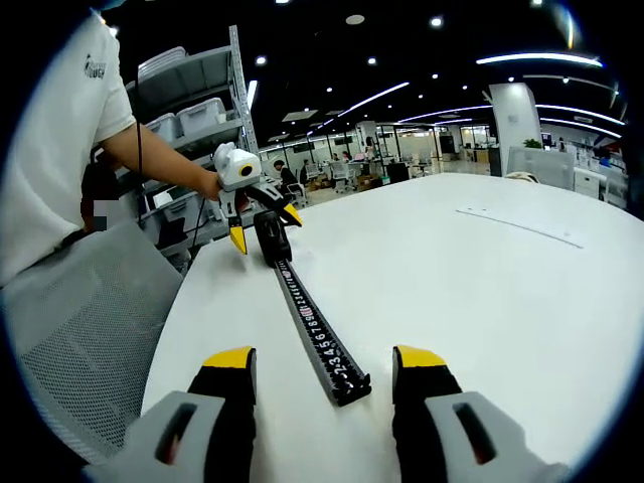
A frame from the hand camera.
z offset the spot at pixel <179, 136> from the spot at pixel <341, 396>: 864 millimetres
